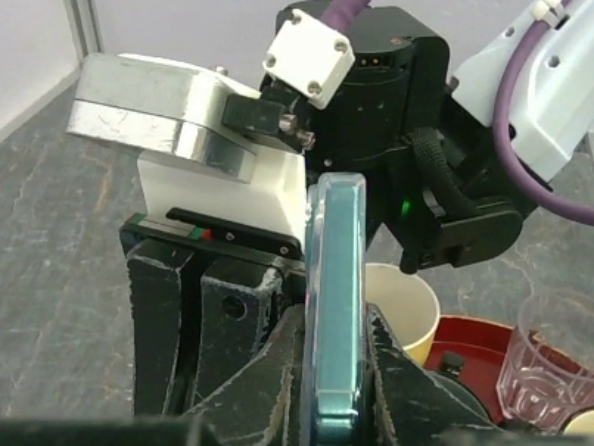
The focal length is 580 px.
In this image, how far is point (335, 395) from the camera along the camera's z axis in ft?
0.308

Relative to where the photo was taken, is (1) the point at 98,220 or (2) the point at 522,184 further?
(1) the point at 98,220

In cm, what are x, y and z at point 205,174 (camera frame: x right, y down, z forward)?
(-2.8, -1.5, 18.4)

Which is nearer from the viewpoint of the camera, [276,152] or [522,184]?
[276,152]

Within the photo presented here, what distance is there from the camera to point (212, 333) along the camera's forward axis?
0.597 feet

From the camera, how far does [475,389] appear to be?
0.450 metres

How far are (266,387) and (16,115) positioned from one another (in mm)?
758

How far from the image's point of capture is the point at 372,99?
8.77 inches

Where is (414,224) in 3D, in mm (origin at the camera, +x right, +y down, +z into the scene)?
(57, 1, 275)

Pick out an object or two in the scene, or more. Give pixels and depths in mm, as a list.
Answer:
- phone [338,245]: 116 mm

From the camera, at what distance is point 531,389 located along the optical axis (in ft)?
1.361

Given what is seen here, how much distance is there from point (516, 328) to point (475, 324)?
37 mm

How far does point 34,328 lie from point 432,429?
48.5 cm

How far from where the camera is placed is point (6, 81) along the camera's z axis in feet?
2.442

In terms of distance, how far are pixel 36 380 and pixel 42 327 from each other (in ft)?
0.176

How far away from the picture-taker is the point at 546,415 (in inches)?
16.01

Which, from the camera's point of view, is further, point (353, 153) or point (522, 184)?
point (522, 184)

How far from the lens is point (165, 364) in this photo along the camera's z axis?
190 mm
